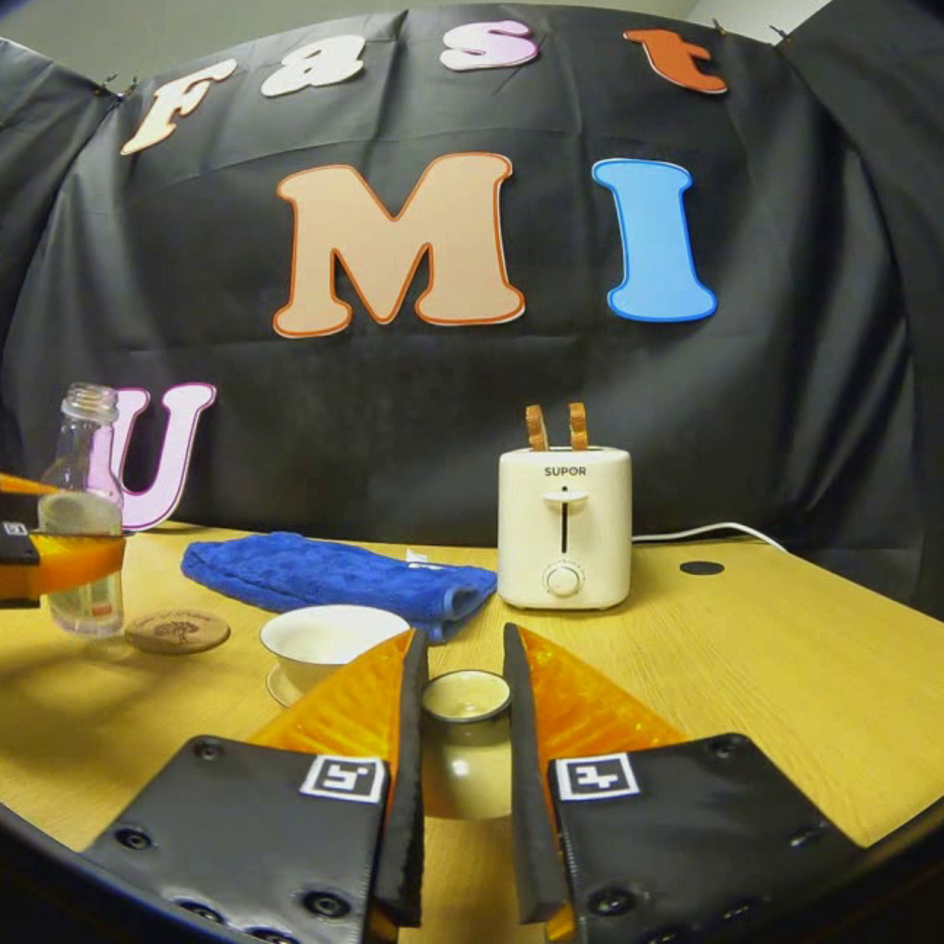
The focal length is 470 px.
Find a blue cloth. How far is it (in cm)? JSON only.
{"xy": [277, 569], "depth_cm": 43.7}
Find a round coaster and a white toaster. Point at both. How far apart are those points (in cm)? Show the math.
Round coaster: pixel (174, 632), depth ≈ 30.8 cm
White toaster: pixel (563, 493), depth ≈ 40.5 cm
Gap in the image plane ≈ 36.2 cm
Depth gap = 40.5 − 30.8 = 9.7 cm
Distance = √(gap in the image plane² + depth gap²) = √(36.2² + 9.7²) = 37.5 cm
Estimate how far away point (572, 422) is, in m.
0.51
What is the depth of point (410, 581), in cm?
43.3
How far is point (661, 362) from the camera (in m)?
0.63
